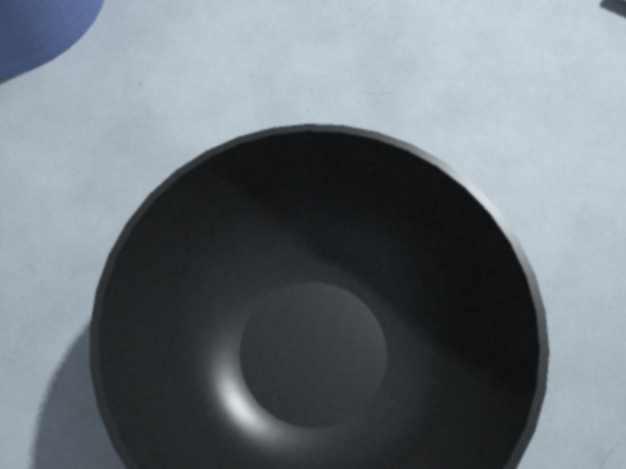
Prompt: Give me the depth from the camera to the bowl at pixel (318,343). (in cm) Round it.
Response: about 25cm

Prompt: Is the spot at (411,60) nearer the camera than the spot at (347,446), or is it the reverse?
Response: the spot at (347,446)

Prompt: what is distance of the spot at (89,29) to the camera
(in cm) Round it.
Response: about 31cm

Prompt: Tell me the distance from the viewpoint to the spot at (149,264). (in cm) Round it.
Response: about 23cm

